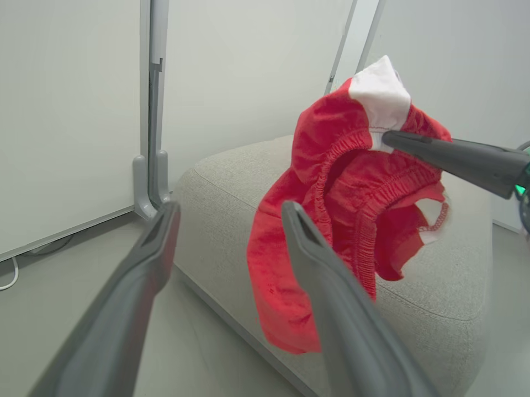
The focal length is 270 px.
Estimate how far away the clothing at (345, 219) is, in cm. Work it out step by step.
Real size ≈ 13.2 cm
Endpoints: (291, 157), (398, 279)
Apparent size = √((398 − 291)² + (279 − 157)²) = 162 px
Depth = focal length × real size ÷ apparent size = 270 × 13.2 ÷ 162 = 22.0 cm
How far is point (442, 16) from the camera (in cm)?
107.0
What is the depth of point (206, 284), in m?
0.543
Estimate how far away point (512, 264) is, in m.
1.043
